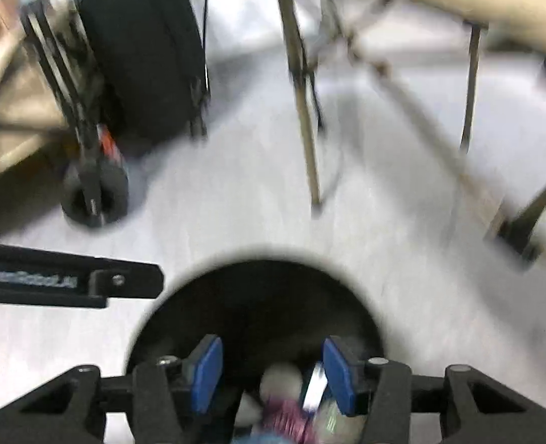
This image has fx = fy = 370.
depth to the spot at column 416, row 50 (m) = 1.192
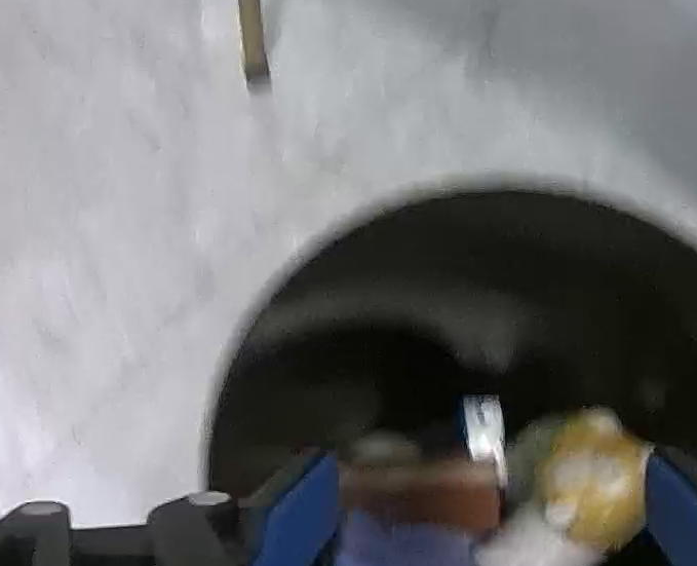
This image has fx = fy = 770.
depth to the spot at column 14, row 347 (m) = 0.568
